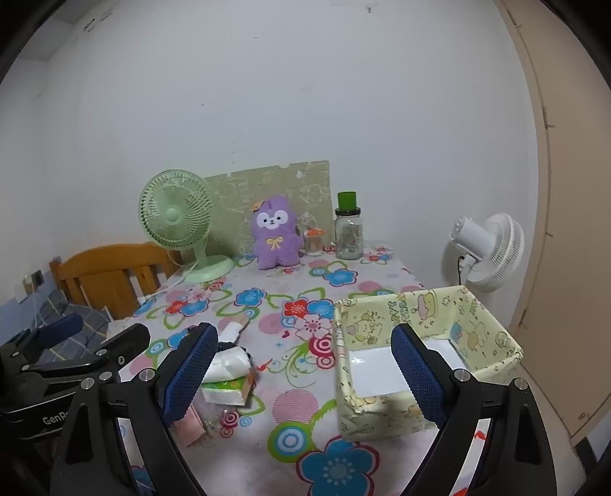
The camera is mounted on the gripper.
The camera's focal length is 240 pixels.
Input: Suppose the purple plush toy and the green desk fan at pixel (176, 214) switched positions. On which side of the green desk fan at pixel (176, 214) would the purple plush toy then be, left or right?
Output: left
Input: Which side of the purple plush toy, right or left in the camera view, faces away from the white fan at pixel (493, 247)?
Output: left
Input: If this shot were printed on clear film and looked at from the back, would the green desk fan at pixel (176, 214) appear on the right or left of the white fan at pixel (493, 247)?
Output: right
